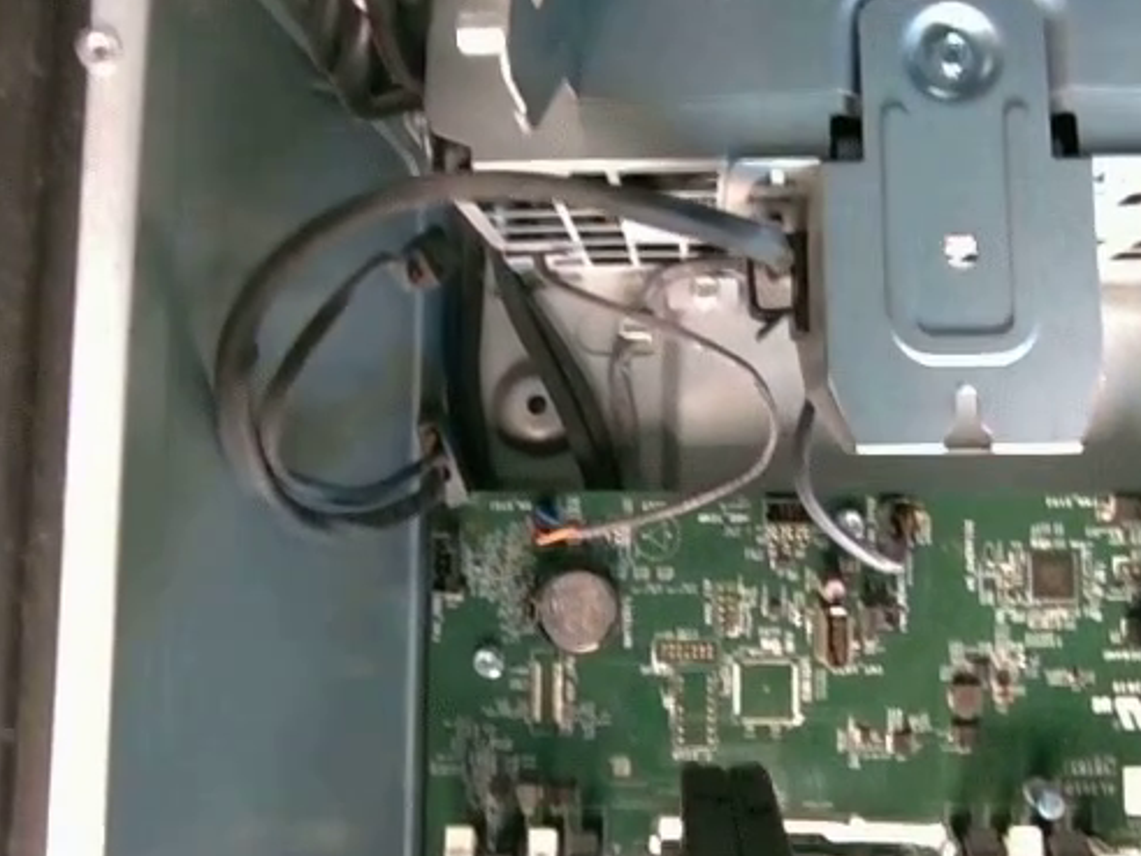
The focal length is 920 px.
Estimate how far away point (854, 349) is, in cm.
16.1
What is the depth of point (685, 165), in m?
0.170
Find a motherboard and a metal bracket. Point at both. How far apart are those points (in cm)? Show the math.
Motherboard: at (1084, 711), depth ≈ 23.2 cm
Metal bracket: at (954, 339), depth ≈ 16.0 cm
Gap in the image plane ≈ 10.7 cm
Depth gap = 23.2 - 16.0 = 7.2 cm
Total distance = sqrt(gap in the image plane^2 + depth gap^2) = sqrt(10.7^2 + 7.2^2) = 12.9 cm
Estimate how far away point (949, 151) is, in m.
0.163
